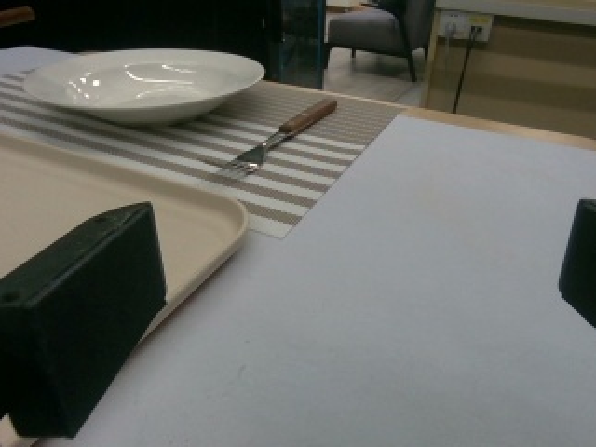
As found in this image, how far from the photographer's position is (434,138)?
0.370 metres

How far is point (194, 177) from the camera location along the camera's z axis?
30.1cm

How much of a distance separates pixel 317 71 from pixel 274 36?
24.76 inches

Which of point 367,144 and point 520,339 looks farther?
point 367,144

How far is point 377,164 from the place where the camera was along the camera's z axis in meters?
0.324

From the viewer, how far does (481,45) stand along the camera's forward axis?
1.337 meters

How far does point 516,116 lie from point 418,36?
2013 mm

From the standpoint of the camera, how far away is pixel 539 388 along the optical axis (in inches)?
6.02

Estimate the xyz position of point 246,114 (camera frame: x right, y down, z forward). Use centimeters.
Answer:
(-5.1, -11.0, 41.5)

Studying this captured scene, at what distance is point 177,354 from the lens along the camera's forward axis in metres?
0.173

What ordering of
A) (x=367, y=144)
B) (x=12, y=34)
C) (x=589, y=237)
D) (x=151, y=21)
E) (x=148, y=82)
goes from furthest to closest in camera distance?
(x=151, y=21)
(x=12, y=34)
(x=148, y=82)
(x=367, y=144)
(x=589, y=237)

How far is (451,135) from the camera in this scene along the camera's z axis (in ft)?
1.245

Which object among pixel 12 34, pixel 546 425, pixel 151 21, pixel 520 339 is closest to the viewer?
pixel 546 425

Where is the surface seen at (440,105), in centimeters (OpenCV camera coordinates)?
(54.2, -44.9, 149.3)

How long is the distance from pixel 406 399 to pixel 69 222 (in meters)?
0.211

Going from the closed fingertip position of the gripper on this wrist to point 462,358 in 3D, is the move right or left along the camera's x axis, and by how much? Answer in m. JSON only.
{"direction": "right", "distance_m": 0.052}

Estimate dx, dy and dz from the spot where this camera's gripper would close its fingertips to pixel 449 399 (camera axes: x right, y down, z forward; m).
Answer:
(0.040, 0.061, 0.040)

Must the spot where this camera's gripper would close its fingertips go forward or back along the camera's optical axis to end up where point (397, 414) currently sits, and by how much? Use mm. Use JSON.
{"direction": "forward", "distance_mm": 36}

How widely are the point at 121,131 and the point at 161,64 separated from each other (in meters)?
0.139

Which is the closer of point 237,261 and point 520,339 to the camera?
point 520,339

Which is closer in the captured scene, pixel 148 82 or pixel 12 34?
pixel 148 82

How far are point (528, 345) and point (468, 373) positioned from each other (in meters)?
0.035

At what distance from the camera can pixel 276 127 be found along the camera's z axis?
15.29 inches

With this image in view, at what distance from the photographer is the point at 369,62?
12.517 ft

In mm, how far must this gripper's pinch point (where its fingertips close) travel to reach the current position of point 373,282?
102

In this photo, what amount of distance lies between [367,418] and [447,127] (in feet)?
1.071

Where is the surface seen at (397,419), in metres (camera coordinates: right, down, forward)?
(0.037, 0.072, 0.145)
